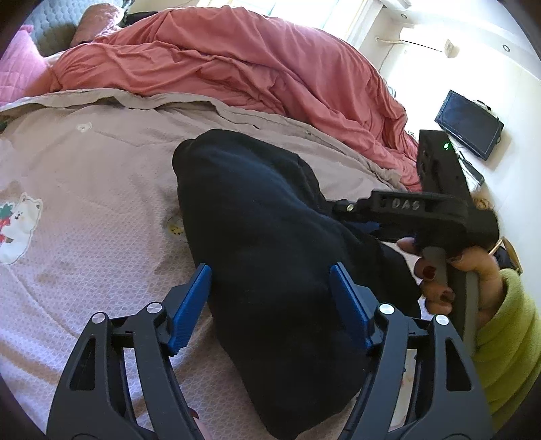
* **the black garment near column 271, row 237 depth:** 12.9 cm.
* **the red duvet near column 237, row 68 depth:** 42.9 cm.
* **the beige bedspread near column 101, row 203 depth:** 15.7 cm.
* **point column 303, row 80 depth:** 50.4 cm.
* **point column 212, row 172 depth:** 15.6 cm.
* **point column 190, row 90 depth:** 40.4 cm.
